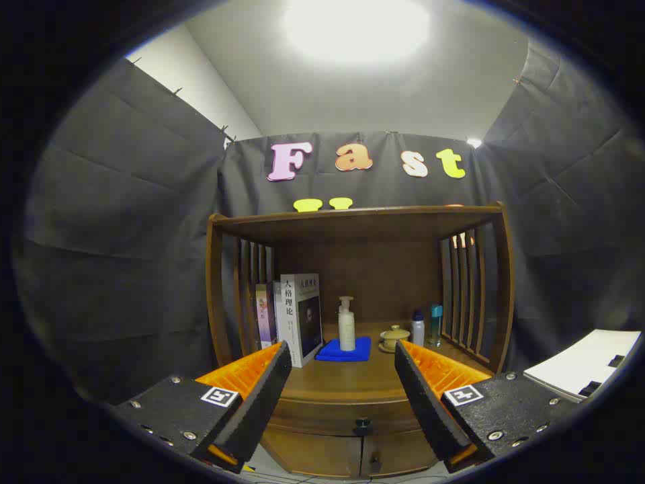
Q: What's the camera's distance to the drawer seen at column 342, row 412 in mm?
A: 267 millimeters
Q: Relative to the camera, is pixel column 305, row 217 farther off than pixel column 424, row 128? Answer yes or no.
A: no
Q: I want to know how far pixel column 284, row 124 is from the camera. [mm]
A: 2408 millimeters
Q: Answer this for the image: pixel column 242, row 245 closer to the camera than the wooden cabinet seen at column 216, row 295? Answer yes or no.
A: no
